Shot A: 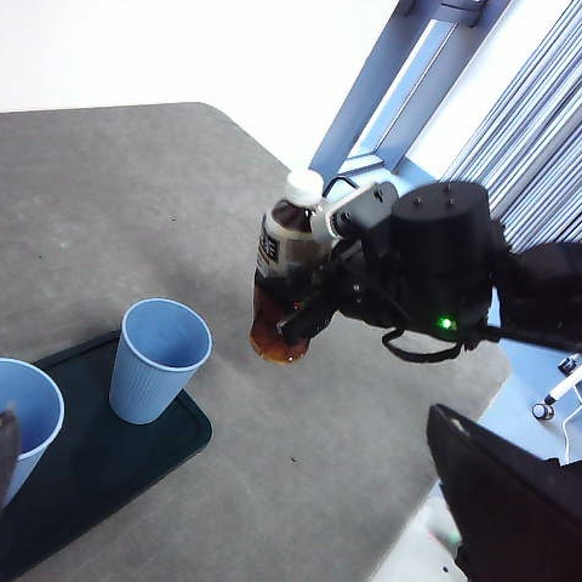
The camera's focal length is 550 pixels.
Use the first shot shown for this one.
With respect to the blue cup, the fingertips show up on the right side of the frame.
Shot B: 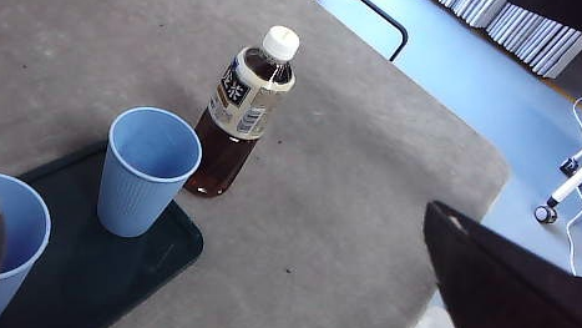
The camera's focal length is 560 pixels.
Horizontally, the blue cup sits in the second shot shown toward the left.
